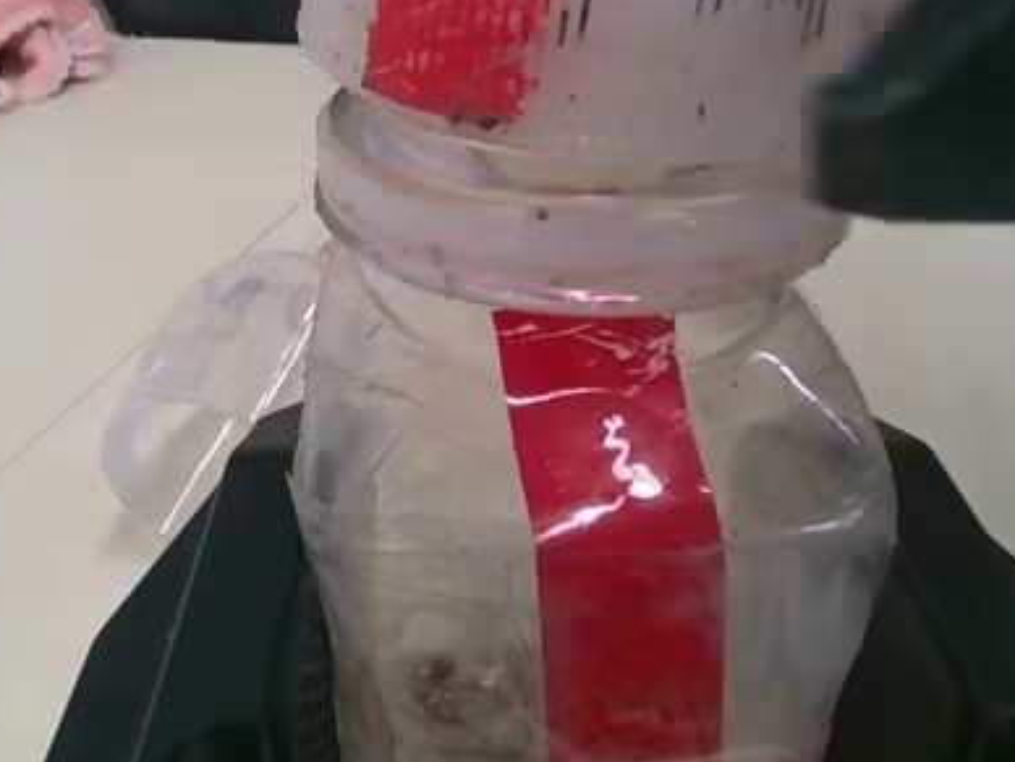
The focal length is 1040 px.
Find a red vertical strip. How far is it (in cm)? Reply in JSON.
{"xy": [626, 522], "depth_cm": 5.9}
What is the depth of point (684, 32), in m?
0.056
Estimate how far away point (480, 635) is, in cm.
6.2
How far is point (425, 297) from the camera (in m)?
0.064
